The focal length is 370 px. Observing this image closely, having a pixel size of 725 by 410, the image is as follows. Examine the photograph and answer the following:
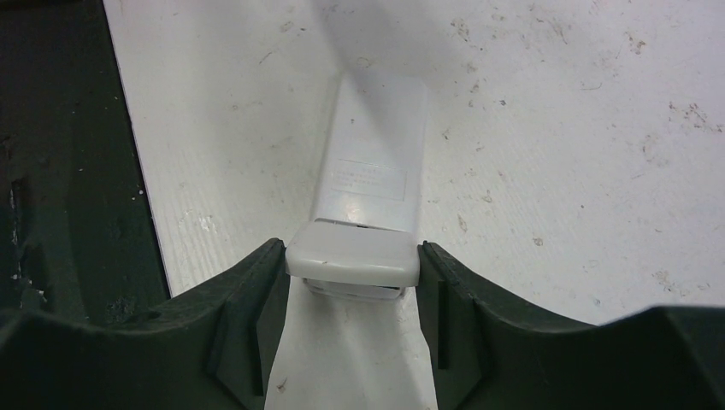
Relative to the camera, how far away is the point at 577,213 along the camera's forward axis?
0.22 metres

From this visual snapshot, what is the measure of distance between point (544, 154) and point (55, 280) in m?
0.28

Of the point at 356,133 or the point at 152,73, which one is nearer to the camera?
the point at 356,133

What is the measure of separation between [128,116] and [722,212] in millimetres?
365

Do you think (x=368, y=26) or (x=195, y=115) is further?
(x=368, y=26)

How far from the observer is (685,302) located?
0.20 metres

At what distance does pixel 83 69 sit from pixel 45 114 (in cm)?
3.5

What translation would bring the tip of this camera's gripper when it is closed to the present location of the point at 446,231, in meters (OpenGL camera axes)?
(0.051, 0.003, -0.057)

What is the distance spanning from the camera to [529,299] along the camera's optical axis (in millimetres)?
197

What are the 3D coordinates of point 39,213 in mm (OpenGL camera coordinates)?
(-166, -5, -190)

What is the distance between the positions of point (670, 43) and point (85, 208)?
40.8 centimetres

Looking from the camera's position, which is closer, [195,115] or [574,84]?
[195,115]

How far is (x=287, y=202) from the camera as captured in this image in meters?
0.20

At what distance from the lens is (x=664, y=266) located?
21.0 cm

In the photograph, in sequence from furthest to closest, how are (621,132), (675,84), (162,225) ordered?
1. (675,84)
2. (621,132)
3. (162,225)

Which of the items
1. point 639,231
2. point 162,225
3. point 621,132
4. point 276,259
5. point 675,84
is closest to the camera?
point 276,259

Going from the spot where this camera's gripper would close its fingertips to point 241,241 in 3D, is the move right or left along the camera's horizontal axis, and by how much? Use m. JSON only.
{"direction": "left", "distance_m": 0.059}

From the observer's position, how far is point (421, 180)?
0.711ft

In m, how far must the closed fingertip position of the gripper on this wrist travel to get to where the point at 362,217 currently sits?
0.04

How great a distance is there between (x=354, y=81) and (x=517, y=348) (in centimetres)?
18.6

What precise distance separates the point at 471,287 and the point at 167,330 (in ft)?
0.23

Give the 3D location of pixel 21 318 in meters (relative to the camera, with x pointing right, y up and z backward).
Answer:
(-0.032, -0.011, -0.035)

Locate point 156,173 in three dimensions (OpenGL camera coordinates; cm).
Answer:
(-11.3, 1.7, -20.4)

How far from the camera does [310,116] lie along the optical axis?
0.23m

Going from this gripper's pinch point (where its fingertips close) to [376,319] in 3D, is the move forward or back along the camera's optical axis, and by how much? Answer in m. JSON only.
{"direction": "forward", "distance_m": 0.037}

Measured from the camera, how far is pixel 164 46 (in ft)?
0.77

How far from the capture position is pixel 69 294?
0.18 meters
